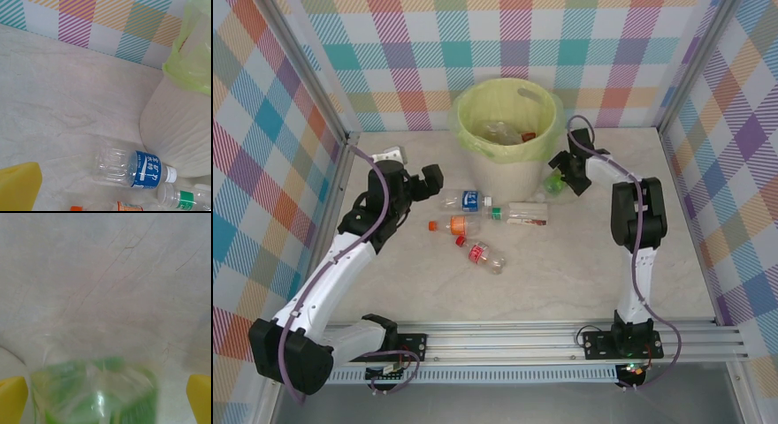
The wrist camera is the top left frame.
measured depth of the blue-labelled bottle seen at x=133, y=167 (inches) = 12.2
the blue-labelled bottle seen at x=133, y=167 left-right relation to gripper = right
